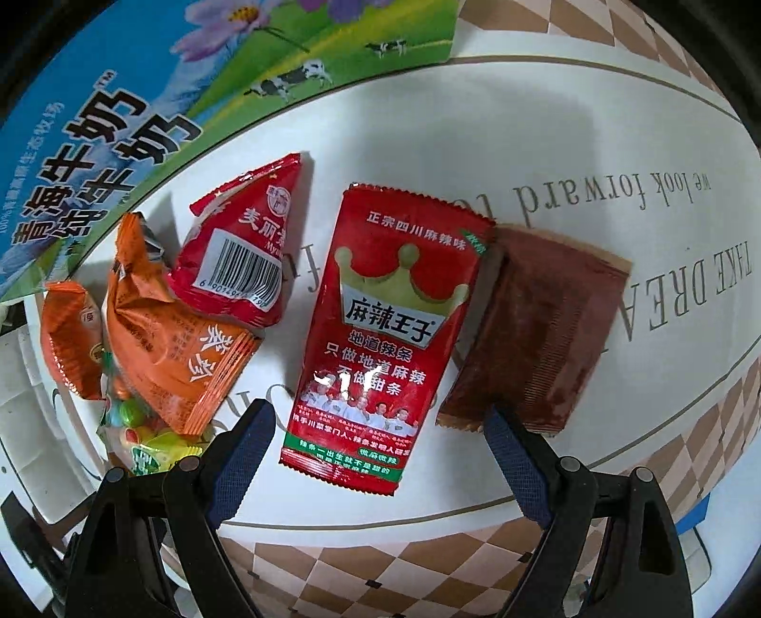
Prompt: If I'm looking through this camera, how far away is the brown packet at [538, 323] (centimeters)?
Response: about 9.7cm

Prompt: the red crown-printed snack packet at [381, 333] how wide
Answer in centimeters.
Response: about 5.2cm

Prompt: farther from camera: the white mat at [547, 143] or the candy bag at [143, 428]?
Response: the candy bag

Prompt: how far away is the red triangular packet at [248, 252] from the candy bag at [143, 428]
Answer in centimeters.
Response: about 12.6cm

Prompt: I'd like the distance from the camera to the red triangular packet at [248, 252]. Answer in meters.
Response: about 0.094m

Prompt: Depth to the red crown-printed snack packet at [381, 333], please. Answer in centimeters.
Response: about 10.3cm

